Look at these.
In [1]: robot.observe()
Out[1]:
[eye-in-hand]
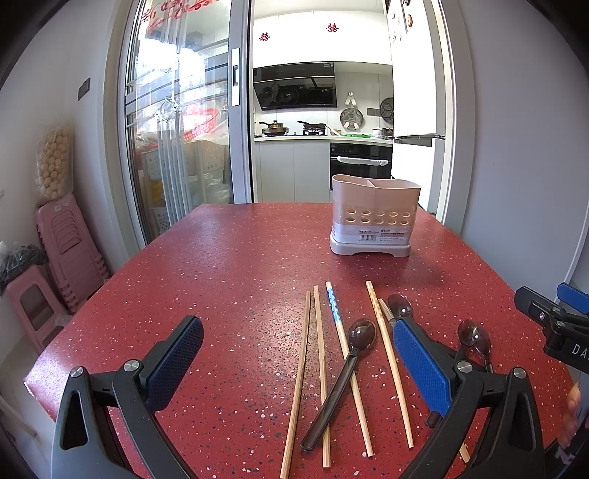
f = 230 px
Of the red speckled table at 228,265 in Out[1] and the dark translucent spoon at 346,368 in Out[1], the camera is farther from the red speckled table.
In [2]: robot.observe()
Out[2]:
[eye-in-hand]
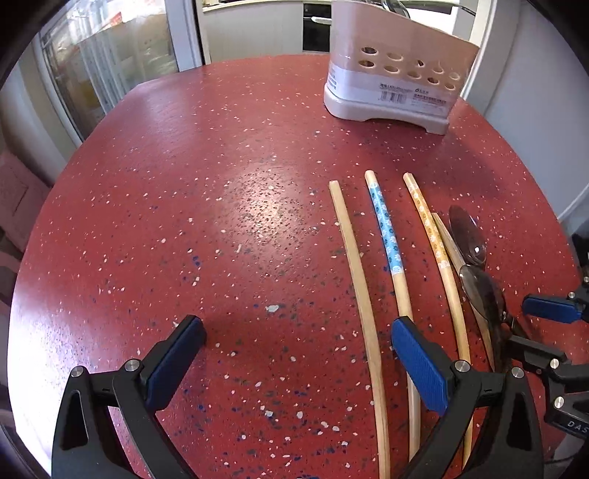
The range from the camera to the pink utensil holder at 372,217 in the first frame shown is 36.6cm.
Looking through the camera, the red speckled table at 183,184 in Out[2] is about 16.1cm away.
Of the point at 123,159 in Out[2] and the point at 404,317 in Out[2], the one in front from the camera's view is the point at 404,317 in Out[2].
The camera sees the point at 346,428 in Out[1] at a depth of 14.3cm.
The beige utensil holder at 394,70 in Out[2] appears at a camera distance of 14.9cm.
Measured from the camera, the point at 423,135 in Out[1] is 70.7cm away.
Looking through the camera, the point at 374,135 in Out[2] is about 19.4cm away.
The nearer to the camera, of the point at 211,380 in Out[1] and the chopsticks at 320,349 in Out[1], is the point at 211,380 in Out[1].
